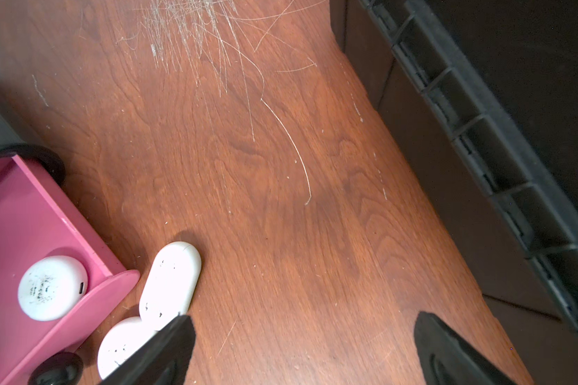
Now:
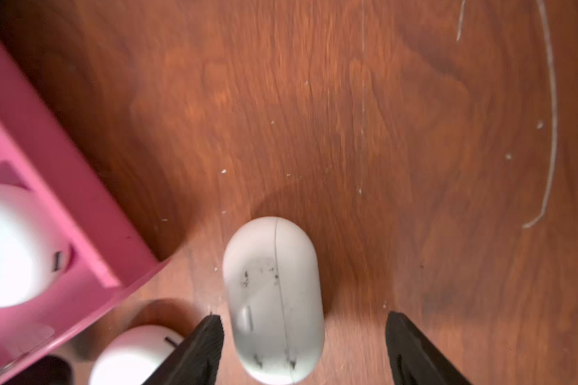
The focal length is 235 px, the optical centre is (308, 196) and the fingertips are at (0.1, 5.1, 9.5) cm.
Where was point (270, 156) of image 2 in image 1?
[186, 209]
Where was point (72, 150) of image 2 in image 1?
[94, 230]
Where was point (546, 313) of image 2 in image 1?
[331, 242]
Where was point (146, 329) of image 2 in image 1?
[130, 319]
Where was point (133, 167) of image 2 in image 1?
[122, 235]
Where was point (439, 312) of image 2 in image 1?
[282, 260]
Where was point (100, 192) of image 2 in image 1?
[106, 246]
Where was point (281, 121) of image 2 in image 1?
[189, 192]
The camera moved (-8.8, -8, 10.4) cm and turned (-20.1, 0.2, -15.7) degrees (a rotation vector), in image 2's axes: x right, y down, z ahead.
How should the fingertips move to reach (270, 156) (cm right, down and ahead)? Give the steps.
In image 1: (186, 209)
Lens distortion: small
Corrected for the turn = (186, 209) rotated by (20.1, -0.2, 15.7) degrees = (189, 88)
Parallax in x = 189 − 270 = -81 px
Pixels from centre = 189 − 308 = -119 px
Depth = (focal length × move right − pixels from centre × move ahead) ÷ parallax = (235 × (-8.8) − (-119) × 10.4) ÷ (-81) = (-2068 − (-1237.6)) ÷ (-81) = -830.4 ÷ (-81) = 10.3 cm
Right of the camera = (x − centre x) × depth ÷ focal length = (270 − 308) × 10.3 ÷ 235 = -1.7 cm
Down from the camera = (y − centre y) × depth ÷ focal length = (156 − 196) × 10.3 ÷ 235 = -1.8 cm
From the fingertips = (right, down, depth) − fingertips = (-1.7, -1.8, 10.3) − (0.1, 5.1, 9.5) = (-1.8, -6.9, 0.8) cm
Would closing now pinch that exact spot? no
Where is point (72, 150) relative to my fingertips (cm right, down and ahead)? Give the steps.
In image 1: (94, 230)
Lens distortion: small, but non-square pixels can throw off triangulation
Depth by eye ≈ 9.6 cm
Right of the camera = (x − centre x) × depth ÷ focal length = (72 − 308) × 9.6 ÷ 235 = -9.6 cm
Down from the camera = (y − centre y) × depth ÷ focal length = (150 − 196) × 9.6 ÷ 235 = -1.9 cm
From the fingertips = (right, down, depth) − fingertips = (-9.6, -1.9, 9.6) − (0.1, 5.1, 9.5) = (-9.7, -7.0, 0.1) cm
Would closing now pinch that exact spot? no
